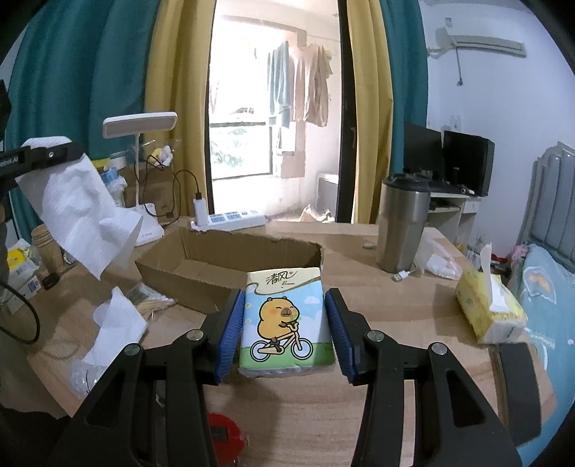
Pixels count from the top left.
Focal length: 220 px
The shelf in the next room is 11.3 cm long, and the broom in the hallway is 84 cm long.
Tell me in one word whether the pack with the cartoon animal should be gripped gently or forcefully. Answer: Gently
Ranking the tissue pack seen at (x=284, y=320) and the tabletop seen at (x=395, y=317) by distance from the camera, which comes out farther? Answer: the tabletop
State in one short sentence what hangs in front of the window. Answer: Light-coloured cloths or clothes hang in front of the window.
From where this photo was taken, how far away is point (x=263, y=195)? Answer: approx. 256.1 cm
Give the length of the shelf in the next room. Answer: 11.3 cm
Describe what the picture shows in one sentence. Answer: A black gripper reaches into a cluttered room with a wooden surface, an open box, assorted packs and a tall window framed by curtains.
